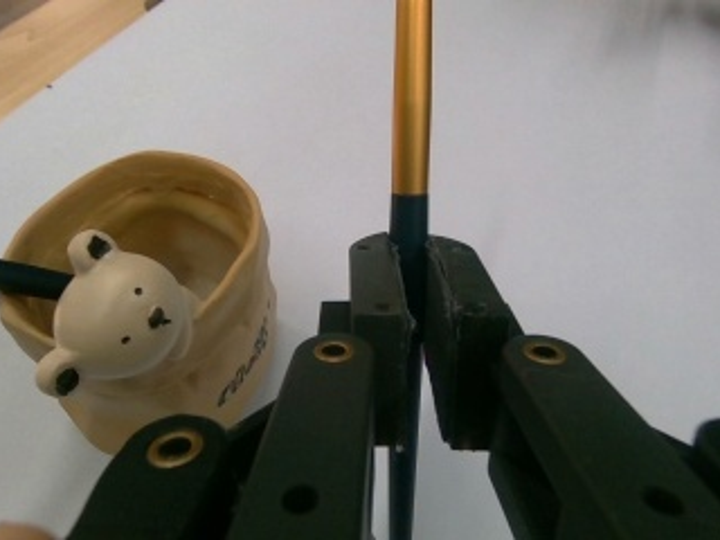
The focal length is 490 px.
Question: camera to the tan bear-faced pot at <158, 304> distance pls
(Unit: cm) Digits only.
Answer: 10.7

Question: Looking at this photo, what's the depth of the spot at pixel <374, 118>, in cm? Digits only.
Answer: 30.0

Question: Determine whether the spot at pixel <556, 239> is located at a distance greater than 10 centimetres from the camera. (Y/N)
Answer: Y.

Question: What's the camera depth reading for the gold-and-dark pencil at <410, 102>, in cm? Digits only.
Answer: 9.5

Question: What's the range from the camera to the spot at pixel <275, 329>, in cm? Digits only.
Answer: 20.1

